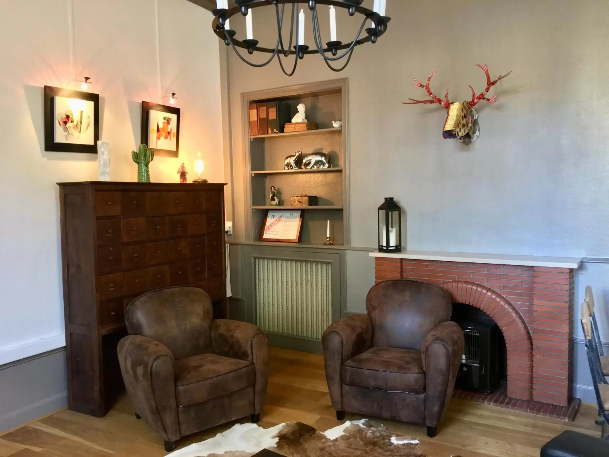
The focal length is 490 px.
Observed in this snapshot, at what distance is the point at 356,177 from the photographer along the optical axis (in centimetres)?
431

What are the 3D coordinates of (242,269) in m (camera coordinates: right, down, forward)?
(-0.64, 0.42, 5.00)

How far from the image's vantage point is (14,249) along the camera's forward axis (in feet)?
10.7

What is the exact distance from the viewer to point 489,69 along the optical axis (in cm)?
365

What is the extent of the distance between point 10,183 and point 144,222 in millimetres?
894

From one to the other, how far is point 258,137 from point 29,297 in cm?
251

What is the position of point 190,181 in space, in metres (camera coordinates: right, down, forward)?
(-1.07, -0.44, 4.58)

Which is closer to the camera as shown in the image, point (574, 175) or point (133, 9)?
point (574, 175)

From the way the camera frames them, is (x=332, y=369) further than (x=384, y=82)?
No

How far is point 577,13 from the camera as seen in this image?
11.0 feet

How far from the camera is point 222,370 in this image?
3.05 m

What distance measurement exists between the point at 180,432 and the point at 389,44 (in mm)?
3312

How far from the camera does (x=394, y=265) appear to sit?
3947 millimetres

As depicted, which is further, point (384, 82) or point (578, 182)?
point (384, 82)

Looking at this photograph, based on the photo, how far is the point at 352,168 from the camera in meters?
4.33

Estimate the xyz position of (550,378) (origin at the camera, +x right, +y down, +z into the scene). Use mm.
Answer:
(1703, 1035, 3373)

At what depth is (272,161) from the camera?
5086mm

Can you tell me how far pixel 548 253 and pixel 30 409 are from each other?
3.80 metres

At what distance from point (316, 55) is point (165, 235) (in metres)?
2.10

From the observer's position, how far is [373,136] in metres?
4.20

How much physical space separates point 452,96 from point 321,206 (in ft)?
4.90
